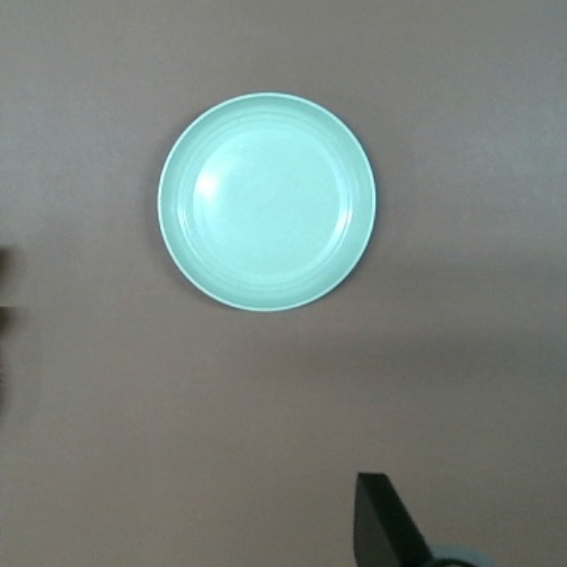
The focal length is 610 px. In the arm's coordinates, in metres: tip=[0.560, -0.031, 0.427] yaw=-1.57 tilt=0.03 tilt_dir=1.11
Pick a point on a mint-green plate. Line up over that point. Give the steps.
Mint-green plate: at (269, 201)
Where the gripper would land: (217, 308)
Error right in the image ≈ 0.050 m
Error up in the image ≈ 0.102 m
Image right, in the arm's axes = (cos(yaw), sin(yaw)) = (cos(-1.57), sin(-1.57)) = (0.001, -1.000)
Image up, in the arm's axes = (-sin(yaw), cos(yaw)) = (1.000, 0.001)
Move = error right × image right + error up × image up = 0.050 × (0.001, -1.000) + 0.102 × (1.000, 0.001) = (0.102, -0.050) m
New position = tip + move = (0.560, -0.031) + (0.102, -0.050) = (0.662, -0.081) m
Length of the move = √(0.102² + (-0.050)²) = 0.114 m
Lined up already (within 0.02 m)? 0.114 ≥ 0.02, so no
